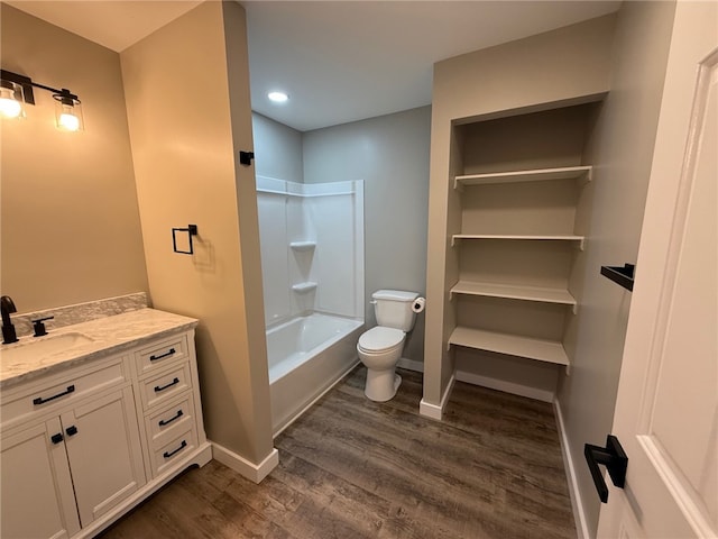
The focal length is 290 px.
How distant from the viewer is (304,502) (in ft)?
5.08

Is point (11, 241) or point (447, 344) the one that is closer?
point (11, 241)

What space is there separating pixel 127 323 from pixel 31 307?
0.43m

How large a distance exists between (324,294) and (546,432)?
232 centimetres

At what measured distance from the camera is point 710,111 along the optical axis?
1.37 feet

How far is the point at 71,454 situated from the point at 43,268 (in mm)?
953

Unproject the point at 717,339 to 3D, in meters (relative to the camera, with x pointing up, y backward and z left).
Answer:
(-0.09, -0.37, -0.46)

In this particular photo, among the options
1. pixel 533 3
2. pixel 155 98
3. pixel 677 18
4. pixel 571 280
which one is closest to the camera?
pixel 677 18

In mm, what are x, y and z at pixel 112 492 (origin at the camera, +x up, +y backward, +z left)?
(-1077, -1400, 1191)

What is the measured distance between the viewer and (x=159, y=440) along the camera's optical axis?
5.18 feet

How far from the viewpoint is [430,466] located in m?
1.77

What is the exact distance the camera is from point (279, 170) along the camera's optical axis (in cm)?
293

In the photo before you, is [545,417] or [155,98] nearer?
[155,98]

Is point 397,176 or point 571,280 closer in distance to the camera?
point 571,280

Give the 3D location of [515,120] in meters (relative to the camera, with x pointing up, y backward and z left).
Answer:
(1.11, -2.16, -1.17)

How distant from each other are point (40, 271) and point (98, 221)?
37 cm

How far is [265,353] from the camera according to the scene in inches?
65.6

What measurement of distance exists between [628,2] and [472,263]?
165 centimetres

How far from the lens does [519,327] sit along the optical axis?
2369 millimetres

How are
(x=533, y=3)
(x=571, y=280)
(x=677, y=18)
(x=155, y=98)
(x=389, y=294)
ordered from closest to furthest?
(x=677, y=18) < (x=533, y=3) < (x=155, y=98) < (x=571, y=280) < (x=389, y=294)

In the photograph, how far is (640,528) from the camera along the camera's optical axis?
0.51 metres

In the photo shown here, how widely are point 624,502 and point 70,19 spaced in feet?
9.18

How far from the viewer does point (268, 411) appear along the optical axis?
5.68 feet
